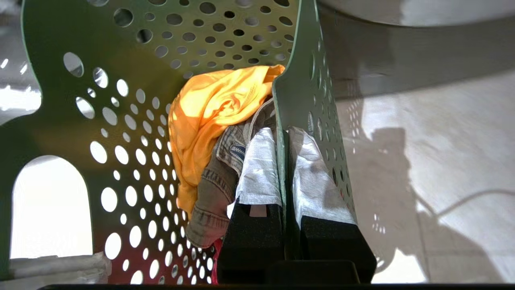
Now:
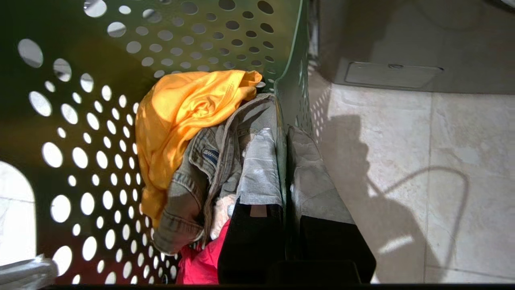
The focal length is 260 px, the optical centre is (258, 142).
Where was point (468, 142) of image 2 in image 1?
out of view
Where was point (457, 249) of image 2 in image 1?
out of view
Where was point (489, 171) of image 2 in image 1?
out of view
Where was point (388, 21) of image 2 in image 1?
out of view
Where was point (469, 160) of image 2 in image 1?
out of view
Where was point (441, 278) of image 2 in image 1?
out of view
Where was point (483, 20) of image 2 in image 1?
out of view
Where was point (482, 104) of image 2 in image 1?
out of view
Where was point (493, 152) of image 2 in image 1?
out of view
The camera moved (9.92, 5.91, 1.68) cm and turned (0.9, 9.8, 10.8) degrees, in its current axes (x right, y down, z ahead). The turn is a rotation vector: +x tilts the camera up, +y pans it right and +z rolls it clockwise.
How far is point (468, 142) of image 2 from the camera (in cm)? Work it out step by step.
Match in image 1: out of view, so can't triangulate
Estimated depth: about 57.8 cm
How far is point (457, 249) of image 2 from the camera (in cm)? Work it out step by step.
Match in image 1: out of view, so can't triangulate
Estimated depth: about 55.4 cm
